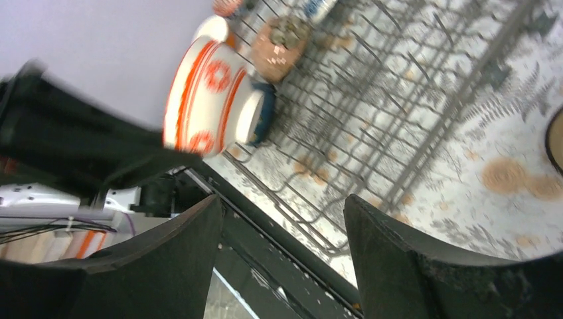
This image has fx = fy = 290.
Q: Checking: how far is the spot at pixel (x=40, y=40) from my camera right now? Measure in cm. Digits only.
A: 58.7
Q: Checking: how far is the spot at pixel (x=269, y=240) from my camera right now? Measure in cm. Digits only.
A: 53.0
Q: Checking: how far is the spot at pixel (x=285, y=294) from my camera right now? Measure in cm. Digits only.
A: 48.8
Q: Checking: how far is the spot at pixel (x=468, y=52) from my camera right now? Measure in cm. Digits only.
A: 40.3
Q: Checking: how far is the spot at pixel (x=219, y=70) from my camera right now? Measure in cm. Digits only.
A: 22.3
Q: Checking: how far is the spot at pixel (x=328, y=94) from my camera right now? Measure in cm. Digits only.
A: 51.9
